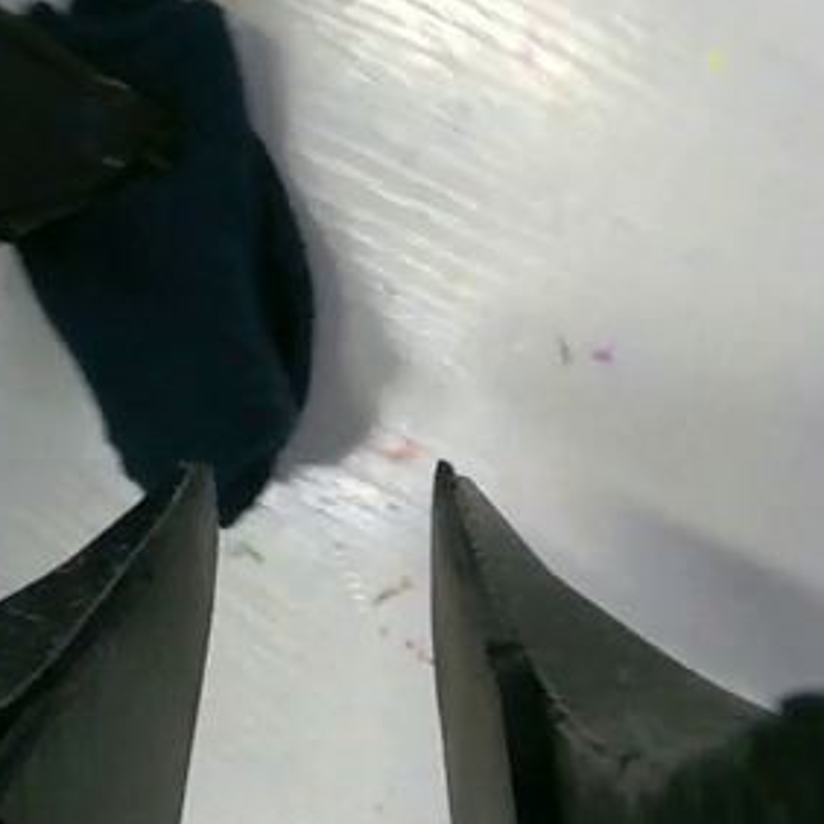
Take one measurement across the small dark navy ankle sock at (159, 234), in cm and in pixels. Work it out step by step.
Physical span ~ 5.3 cm
Endpoints: (30, 280), (284, 191)
Span in the image = sqrt((284 - 30)**2 + (280 - 191)**2) = 269 px
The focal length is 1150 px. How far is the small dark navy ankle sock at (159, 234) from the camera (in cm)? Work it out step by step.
Distance from the camera = focal length * physical span / span in the image = 1150 * 5.3 / 269 = 22.7 cm
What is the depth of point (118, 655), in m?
0.097
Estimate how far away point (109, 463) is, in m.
0.234
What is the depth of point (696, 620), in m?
0.202
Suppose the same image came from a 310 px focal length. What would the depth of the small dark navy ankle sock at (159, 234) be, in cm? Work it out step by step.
Distance from the camera = focal length * physical span / span in the image = 310 * 5.3 / 269 = 6.1 cm
